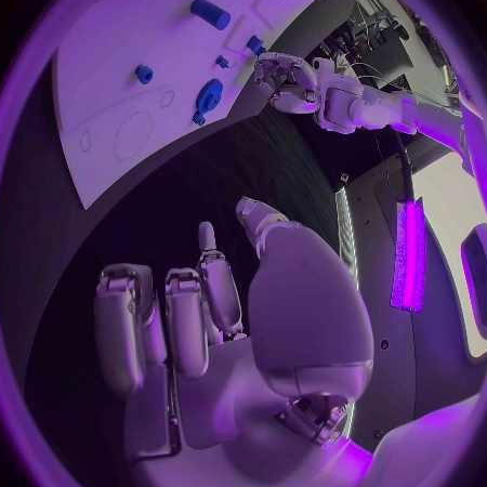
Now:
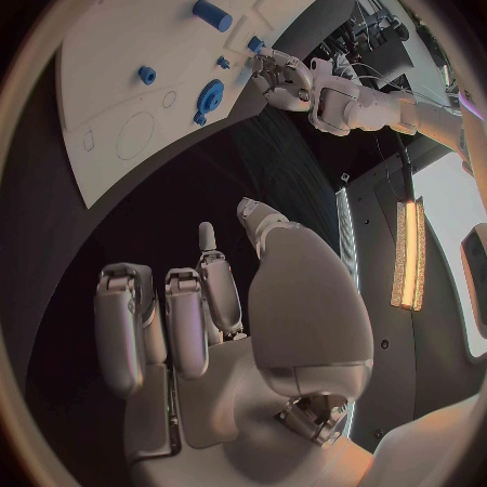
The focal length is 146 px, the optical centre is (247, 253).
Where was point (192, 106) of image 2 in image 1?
[190, 106]
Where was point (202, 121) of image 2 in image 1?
[201, 121]
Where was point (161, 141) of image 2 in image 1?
[160, 141]
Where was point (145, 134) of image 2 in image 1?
[143, 134]
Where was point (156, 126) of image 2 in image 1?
[154, 125]
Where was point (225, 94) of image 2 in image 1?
[224, 94]
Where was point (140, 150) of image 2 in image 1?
[138, 150]
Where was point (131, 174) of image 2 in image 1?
[129, 174]
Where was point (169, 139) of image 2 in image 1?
[167, 139]
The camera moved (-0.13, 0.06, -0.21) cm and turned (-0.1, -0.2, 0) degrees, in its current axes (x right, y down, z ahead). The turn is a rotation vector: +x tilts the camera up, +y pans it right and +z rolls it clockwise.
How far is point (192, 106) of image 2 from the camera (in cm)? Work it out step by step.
In image 1: (190, 106)
Lens distortion: too large to triangulate
Depth ≈ 19.7 cm
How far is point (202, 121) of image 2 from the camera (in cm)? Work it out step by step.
In image 1: (201, 121)
Lens distortion: too large to triangulate
Depth ≈ 23.8 cm
